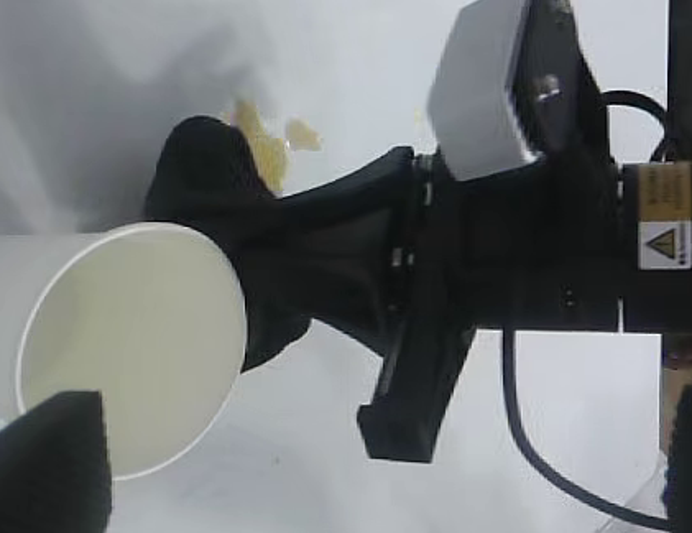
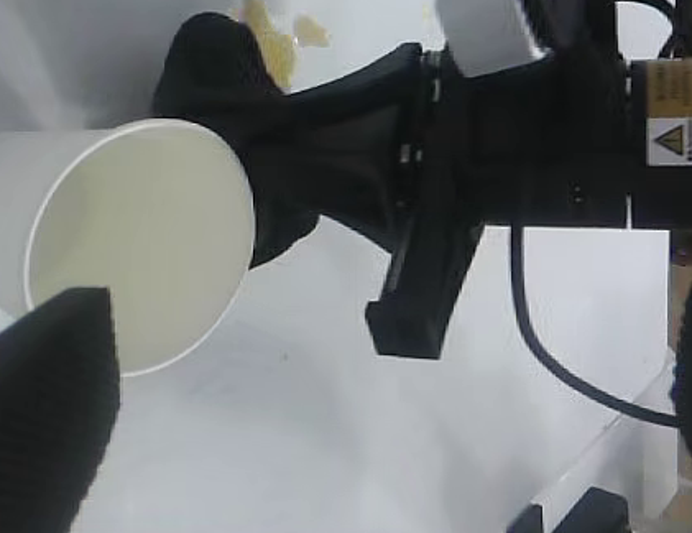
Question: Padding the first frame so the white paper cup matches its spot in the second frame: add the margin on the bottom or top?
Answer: bottom

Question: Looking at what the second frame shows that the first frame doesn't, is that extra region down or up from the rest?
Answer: down

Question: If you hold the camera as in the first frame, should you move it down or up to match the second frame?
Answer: down

